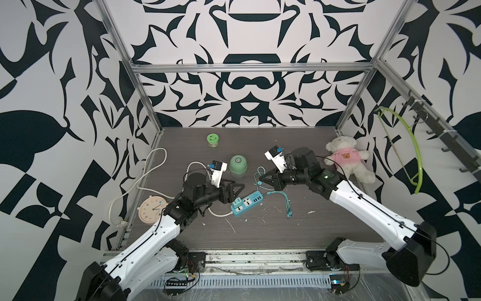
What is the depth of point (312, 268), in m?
0.735
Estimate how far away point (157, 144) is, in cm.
118.2
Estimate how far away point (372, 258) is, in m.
0.518
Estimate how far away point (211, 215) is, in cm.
86.9
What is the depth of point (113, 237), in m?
0.825
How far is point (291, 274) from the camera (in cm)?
73.1
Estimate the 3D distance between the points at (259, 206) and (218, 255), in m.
0.272
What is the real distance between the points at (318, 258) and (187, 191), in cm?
59.0
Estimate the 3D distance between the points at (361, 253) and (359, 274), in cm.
25.6
